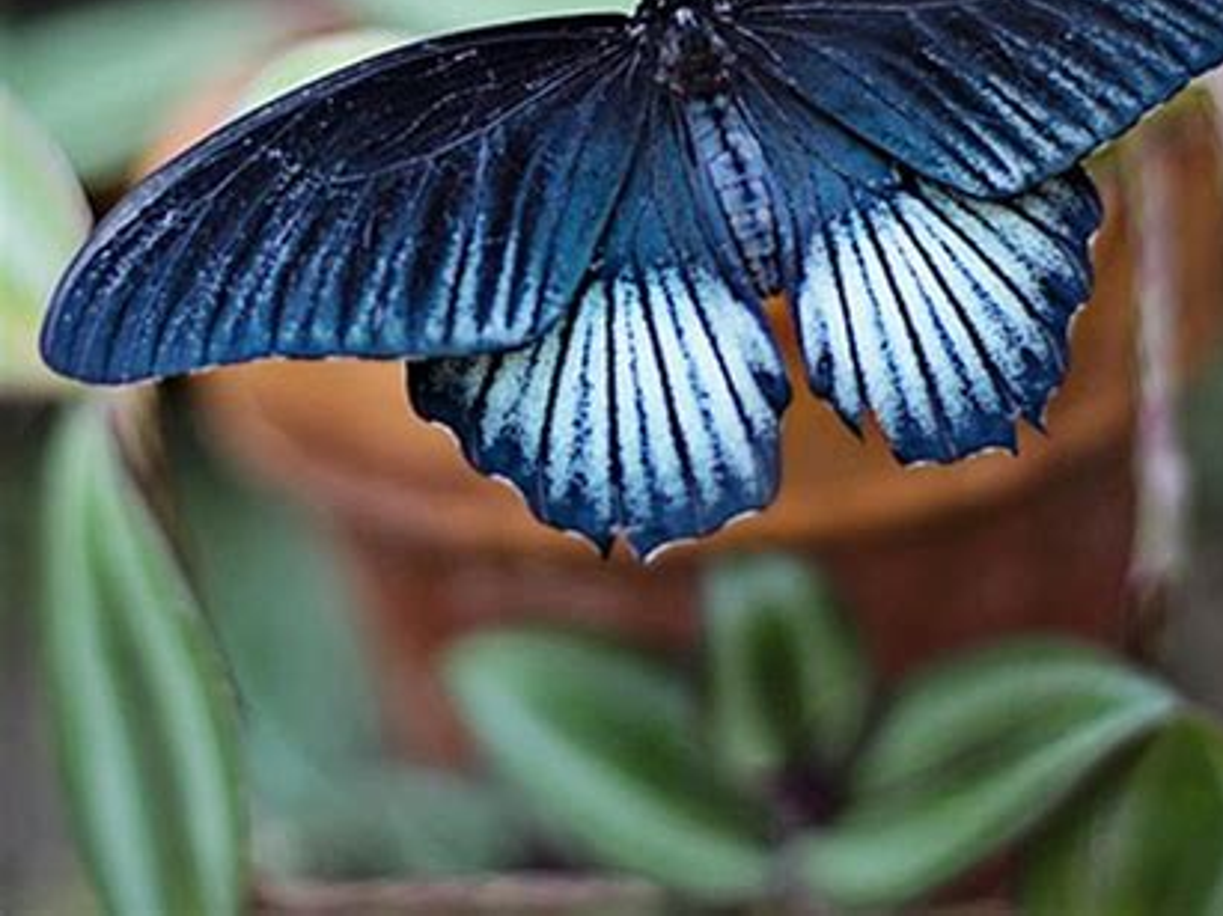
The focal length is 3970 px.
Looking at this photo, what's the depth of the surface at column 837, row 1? 0.372 metres
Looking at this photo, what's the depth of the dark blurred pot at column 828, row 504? 0.480 metres
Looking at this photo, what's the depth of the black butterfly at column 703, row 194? 0.367 metres
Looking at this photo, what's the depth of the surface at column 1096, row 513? 0.514 metres
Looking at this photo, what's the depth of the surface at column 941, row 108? 0.367 metres
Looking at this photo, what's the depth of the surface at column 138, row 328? 0.357 metres
